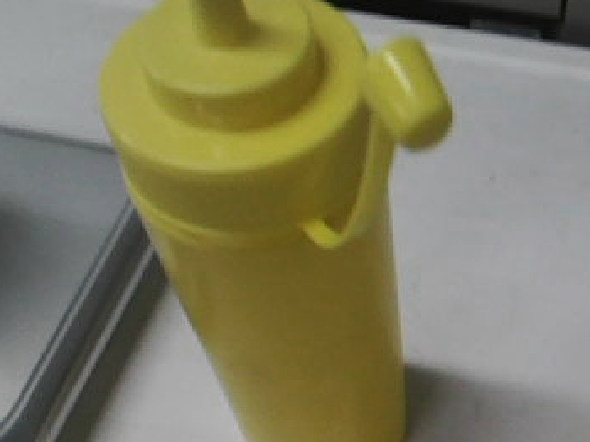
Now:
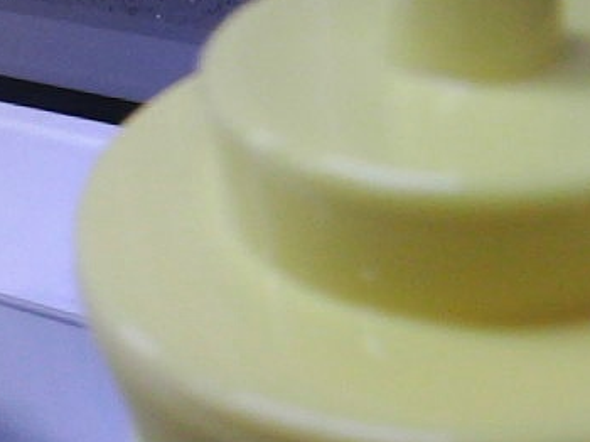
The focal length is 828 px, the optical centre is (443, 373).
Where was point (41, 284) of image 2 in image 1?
out of view
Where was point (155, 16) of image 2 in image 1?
out of view
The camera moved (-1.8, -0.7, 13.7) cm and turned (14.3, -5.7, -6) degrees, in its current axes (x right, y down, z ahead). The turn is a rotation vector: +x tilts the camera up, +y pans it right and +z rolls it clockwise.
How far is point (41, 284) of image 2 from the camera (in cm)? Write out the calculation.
Same point in image 1: out of view, so can't triangulate
Estimated depth ≈ 31.9 cm
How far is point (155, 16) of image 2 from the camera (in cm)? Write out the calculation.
Same point in image 1: out of view, so can't triangulate
Estimated depth ≈ 35.5 cm
